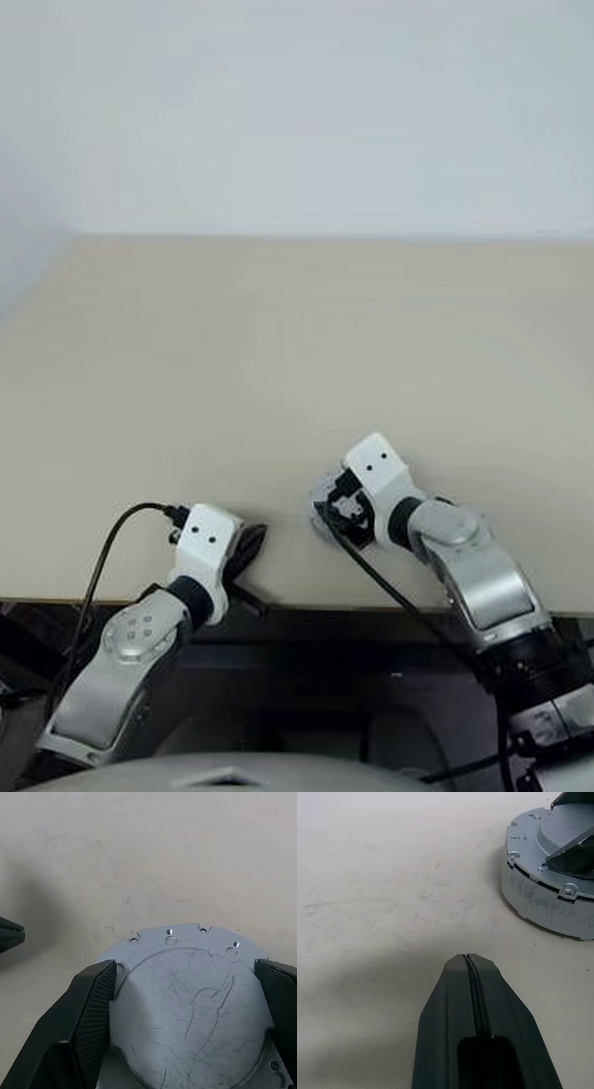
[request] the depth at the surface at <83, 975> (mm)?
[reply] 81 millimetres
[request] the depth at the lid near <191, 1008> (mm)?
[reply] 88 millimetres
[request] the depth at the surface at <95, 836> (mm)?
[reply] 204 millimetres
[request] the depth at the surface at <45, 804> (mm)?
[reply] 229 millimetres
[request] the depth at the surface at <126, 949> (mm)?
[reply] 106 millimetres
